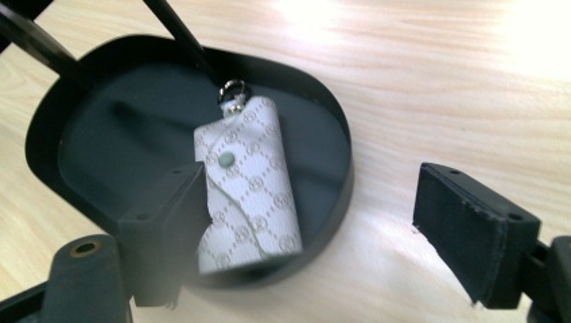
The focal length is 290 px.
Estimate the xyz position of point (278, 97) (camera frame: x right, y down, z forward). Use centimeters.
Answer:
(-0.5, -4.9, 22.4)

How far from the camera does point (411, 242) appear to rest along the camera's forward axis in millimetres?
160

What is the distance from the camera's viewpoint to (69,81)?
28.1 centimetres

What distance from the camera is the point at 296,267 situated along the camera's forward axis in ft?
0.53

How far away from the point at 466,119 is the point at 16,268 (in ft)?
1.13

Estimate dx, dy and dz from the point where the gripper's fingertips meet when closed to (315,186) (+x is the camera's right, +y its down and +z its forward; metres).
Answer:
(0.011, 0.009, 0.074)

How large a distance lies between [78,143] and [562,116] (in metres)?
0.37

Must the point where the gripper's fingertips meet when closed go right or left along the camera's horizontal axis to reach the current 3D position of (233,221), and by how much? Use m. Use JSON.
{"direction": "left", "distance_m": 0.038}

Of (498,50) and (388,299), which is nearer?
(388,299)

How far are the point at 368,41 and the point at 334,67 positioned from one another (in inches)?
1.37

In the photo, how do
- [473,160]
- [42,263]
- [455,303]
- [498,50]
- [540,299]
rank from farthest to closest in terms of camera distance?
[42,263] → [498,50] → [473,160] → [455,303] → [540,299]

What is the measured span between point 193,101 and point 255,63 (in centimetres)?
6.9

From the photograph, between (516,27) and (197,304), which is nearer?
(197,304)

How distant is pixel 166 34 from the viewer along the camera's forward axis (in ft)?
1.02

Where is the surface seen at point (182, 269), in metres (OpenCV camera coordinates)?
(-0.027, 0.029, 0.077)

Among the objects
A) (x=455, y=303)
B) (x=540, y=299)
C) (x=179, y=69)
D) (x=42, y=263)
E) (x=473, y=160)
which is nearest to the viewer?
(x=540, y=299)

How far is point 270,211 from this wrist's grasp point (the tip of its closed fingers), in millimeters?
57

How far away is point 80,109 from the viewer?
29.1 centimetres

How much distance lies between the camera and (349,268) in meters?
0.16

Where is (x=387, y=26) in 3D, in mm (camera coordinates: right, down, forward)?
(81, -107, 230)

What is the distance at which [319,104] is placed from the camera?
0.687ft

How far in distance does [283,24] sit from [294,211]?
181 millimetres

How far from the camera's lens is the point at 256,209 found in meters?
0.17

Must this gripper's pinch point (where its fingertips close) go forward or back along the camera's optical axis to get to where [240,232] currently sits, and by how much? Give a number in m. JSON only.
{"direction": "forward", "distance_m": 0.051}

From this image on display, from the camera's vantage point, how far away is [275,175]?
0.568 ft

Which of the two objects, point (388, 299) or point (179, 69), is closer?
point (388, 299)

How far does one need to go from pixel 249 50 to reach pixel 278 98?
7.0cm
